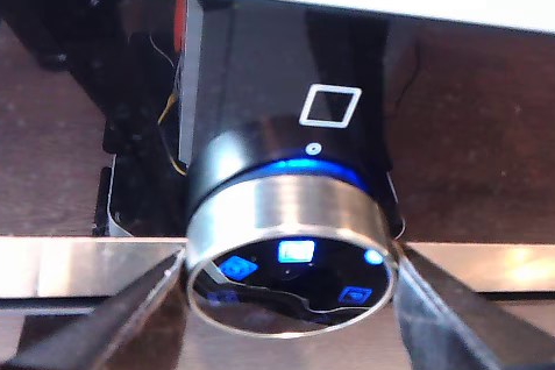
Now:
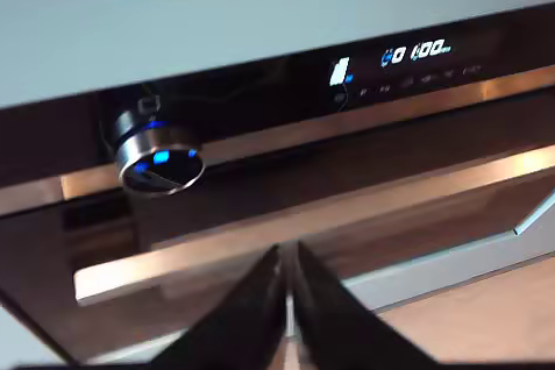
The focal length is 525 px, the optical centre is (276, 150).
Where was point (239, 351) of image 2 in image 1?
on the gripper
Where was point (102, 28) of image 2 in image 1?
out of view
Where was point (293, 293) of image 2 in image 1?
on the gripper
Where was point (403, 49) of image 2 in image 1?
out of view
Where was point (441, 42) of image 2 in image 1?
out of view
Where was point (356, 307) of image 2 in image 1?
on the gripper
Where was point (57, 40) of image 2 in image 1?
out of view
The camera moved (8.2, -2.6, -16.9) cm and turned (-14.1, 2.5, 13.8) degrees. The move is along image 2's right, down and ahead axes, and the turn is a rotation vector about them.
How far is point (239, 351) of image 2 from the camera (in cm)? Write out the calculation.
In image 1: it moves with the camera, so can't triangulate
Depth by eye ≈ 8.2 cm
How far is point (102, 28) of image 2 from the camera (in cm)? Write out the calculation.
In image 1: out of view, so can't triangulate
Depth by eye ≈ 21.4 cm
